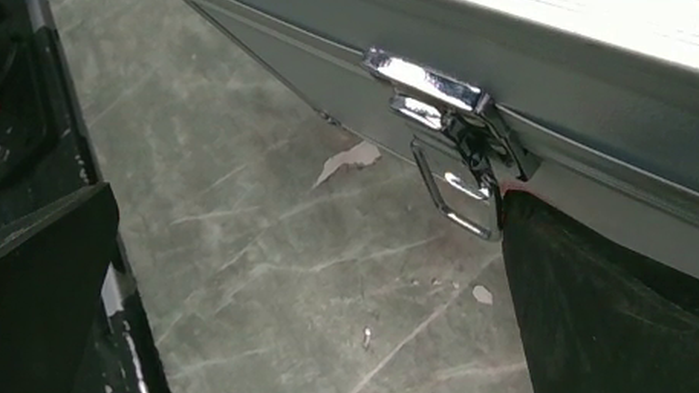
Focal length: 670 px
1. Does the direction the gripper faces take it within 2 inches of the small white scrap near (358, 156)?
no
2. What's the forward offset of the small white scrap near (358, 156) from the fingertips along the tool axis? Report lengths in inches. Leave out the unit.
3.6
